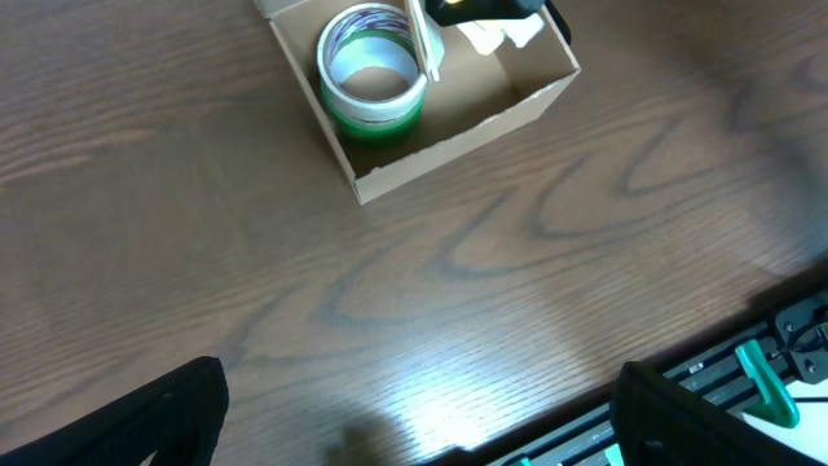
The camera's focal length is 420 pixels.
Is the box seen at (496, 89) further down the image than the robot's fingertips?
No
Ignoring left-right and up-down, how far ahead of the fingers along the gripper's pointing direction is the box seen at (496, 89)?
~0.361m
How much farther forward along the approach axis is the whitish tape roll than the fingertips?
~0.322m
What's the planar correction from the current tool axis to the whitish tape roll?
Left: 0.043m, up: 0.068m
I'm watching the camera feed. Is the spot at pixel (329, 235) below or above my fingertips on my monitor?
Above
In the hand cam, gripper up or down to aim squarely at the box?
Up
